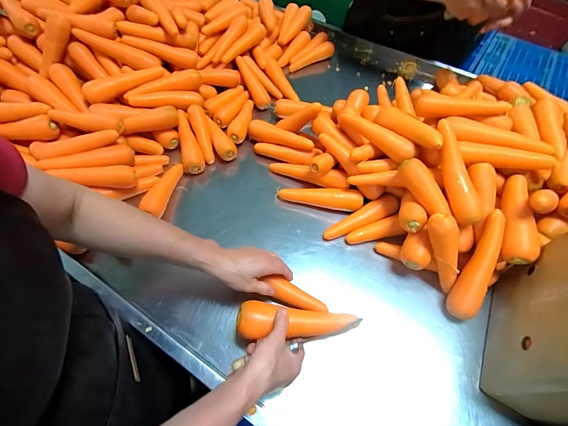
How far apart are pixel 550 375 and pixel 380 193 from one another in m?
0.380

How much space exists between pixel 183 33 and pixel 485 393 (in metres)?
1.071

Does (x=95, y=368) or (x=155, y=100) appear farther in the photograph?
(x=155, y=100)

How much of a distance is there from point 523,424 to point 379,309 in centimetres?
26.7

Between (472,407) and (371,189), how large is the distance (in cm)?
41.0

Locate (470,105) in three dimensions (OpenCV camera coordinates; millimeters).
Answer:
(385, -220, 609)

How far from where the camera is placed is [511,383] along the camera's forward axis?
1.391 ft

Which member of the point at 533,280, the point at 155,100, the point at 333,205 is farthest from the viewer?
the point at 155,100

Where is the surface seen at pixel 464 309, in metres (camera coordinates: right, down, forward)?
(0.316, 0.170, 0.510)

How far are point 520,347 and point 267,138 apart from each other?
2.091ft

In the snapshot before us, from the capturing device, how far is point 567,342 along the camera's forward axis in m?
0.376

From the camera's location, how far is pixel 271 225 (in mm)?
628

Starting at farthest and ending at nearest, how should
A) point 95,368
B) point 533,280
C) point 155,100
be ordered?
point 155,100, point 533,280, point 95,368

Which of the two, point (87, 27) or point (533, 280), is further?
point (87, 27)

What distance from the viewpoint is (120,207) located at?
0.410m

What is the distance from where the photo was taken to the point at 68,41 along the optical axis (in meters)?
0.753

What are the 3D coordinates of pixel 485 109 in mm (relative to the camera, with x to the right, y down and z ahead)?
(413, -211, 608)

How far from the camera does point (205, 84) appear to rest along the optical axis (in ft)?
2.780

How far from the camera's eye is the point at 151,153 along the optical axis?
72.3 centimetres

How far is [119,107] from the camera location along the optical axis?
2.379 ft

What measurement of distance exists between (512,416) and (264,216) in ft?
1.791

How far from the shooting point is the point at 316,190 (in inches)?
25.79

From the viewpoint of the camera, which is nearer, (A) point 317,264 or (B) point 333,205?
(A) point 317,264
